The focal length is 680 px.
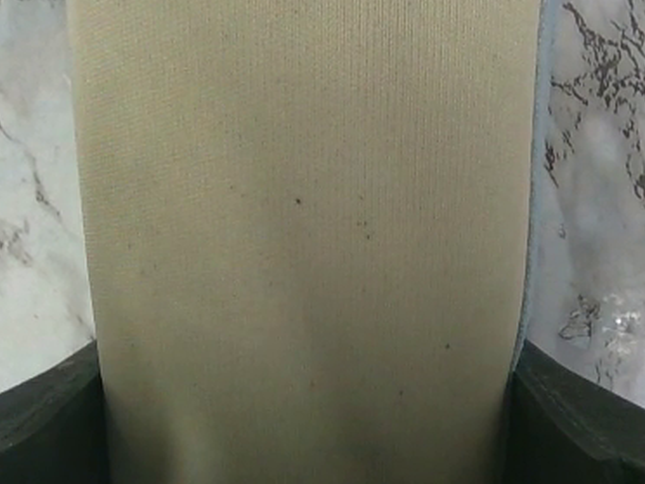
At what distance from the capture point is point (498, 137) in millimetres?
87

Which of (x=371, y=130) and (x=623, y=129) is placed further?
(x=623, y=129)

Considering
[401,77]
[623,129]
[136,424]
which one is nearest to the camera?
[401,77]

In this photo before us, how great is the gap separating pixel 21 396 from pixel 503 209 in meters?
0.074

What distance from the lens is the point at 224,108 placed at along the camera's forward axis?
0.085m

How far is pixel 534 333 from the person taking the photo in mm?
149

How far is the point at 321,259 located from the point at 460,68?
0.029 metres

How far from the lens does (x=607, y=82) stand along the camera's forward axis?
0.131 metres

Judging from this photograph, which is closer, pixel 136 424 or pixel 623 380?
pixel 136 424

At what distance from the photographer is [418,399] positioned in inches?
3.74

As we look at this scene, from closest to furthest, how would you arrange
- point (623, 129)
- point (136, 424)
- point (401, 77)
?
point (401, 77), point (136, 424), point (623, 129)

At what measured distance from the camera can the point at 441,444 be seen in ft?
0.322

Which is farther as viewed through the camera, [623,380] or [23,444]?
[623,380]

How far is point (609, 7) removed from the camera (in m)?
0.127

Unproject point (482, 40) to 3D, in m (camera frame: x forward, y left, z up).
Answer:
(0.082, -0.019, 0.024)

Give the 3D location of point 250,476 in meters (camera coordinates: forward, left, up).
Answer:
(0.100, 0.011, -0.034)

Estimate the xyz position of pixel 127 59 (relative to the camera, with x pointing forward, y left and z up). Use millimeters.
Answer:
(88, 25, 23)

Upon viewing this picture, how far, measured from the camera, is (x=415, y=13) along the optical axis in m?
0.079

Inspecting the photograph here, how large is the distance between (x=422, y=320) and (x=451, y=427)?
18 millimetres

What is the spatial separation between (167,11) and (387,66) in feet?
0.092

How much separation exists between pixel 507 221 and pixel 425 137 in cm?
1.8

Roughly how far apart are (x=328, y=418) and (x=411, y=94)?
1.81 inches

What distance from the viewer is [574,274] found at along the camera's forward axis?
143 mm
